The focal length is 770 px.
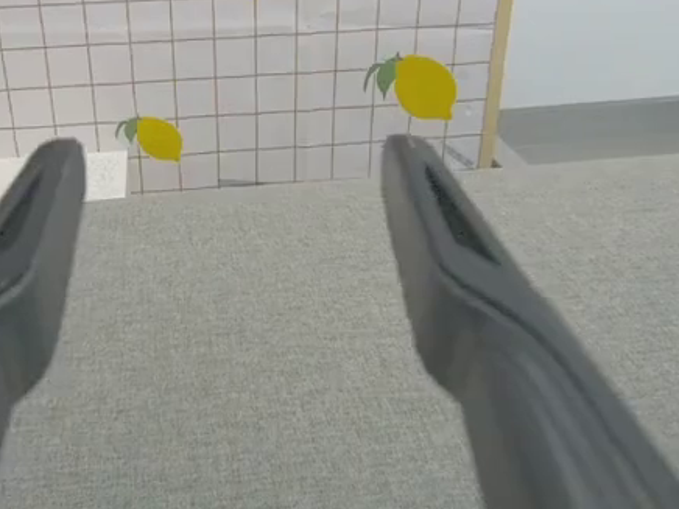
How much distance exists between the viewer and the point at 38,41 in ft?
2.660

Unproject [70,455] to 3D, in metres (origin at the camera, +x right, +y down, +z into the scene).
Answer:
(-0.091, 0.069, 0.265)

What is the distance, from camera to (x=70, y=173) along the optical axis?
3.98 inches

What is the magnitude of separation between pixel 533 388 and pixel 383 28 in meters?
0.873

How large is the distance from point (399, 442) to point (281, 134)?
716mm

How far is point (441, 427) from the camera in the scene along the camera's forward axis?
0.936 feet

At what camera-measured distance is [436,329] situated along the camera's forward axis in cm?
9.7

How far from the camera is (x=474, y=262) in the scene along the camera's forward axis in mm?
95

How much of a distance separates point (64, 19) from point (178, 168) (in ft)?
0.784

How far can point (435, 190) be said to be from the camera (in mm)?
107

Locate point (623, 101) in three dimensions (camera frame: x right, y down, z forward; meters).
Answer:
(0.441, -0.243, 1.256)

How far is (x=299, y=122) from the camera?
95.2 cm

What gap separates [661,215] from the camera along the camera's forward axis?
41.8 centimetres

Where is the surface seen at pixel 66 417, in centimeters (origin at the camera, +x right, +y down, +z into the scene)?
(-9.8, 5.9, 27.7)

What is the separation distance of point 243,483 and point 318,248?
141 mm

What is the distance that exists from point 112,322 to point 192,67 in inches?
24.19

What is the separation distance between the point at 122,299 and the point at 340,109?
2.164 feet

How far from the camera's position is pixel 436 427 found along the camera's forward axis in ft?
0.936
